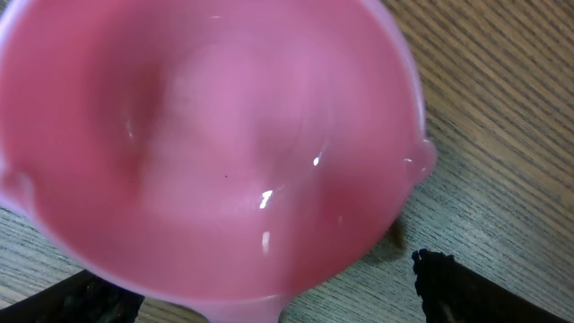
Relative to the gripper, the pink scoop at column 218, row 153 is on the left.
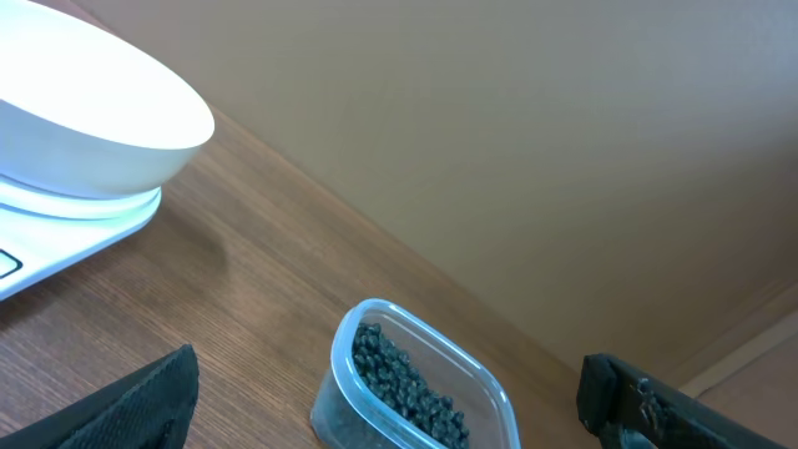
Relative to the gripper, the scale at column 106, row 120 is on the left.
